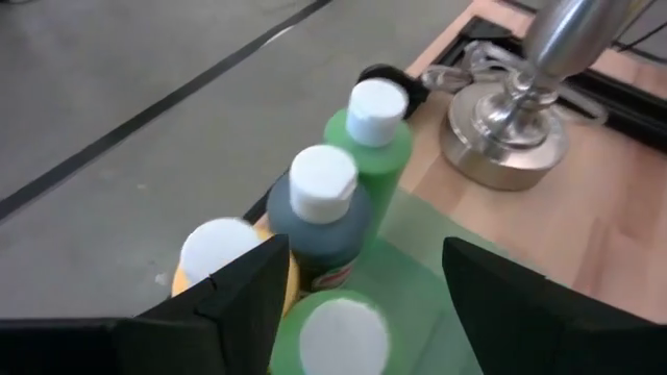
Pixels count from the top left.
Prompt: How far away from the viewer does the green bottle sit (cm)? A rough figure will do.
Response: 16cm

